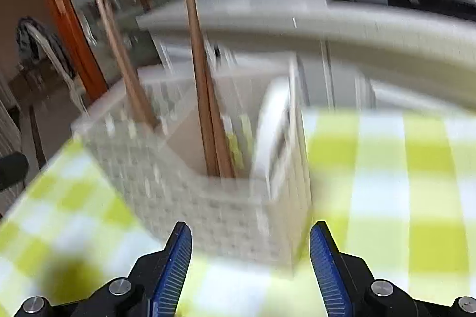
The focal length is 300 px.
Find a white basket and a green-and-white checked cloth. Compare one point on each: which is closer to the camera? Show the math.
White basket: at (246, 218), depth ≈ 19.0 cm
Green-and-white checked cloth: at (457, 205), depth ≈ 23.6 cm
Comparison: 19.0 < 23.6
Closer: white basket
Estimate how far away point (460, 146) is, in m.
0.29
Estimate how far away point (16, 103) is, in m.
3.59
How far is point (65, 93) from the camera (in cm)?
348.3
